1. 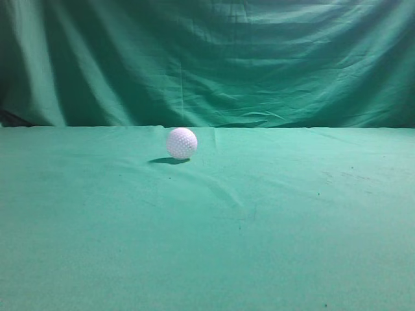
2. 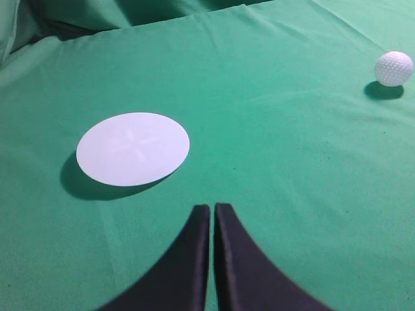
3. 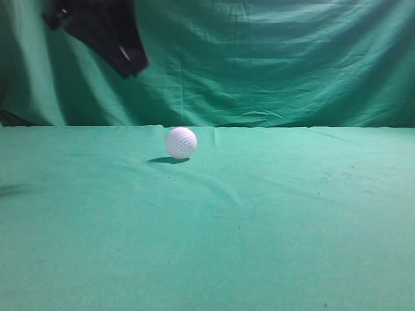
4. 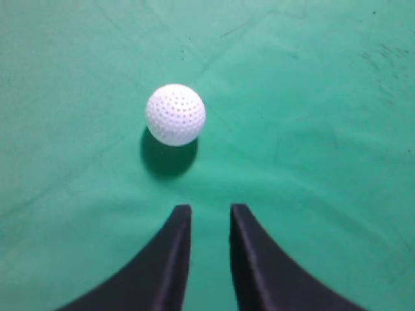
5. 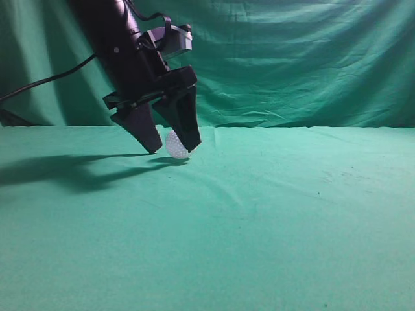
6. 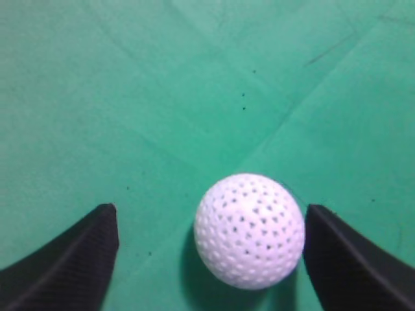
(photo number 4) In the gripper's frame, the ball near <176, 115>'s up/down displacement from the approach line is two centimetres up.
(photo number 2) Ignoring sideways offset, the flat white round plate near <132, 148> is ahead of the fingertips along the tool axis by twenty-two centimetres.
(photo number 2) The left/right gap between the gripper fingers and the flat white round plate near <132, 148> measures eight centimetres left.
